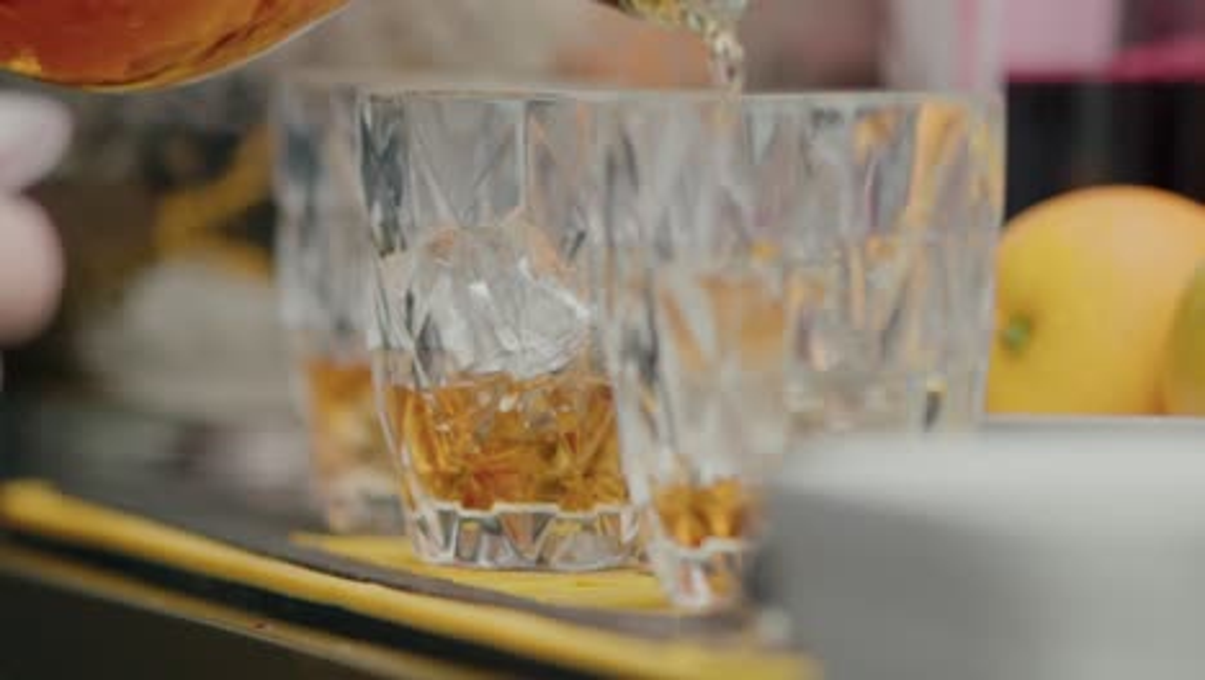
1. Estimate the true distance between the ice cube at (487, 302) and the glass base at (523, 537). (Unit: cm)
They're about 4.9cm apart.
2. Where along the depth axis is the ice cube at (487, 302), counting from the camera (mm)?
Estimated at 895mm.
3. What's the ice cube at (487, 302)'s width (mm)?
Approximately 42mm.
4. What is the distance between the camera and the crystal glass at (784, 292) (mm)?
Somewhere near 809mm.
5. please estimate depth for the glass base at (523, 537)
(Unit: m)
Roughly 0.889m.
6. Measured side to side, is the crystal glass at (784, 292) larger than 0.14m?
Nope.
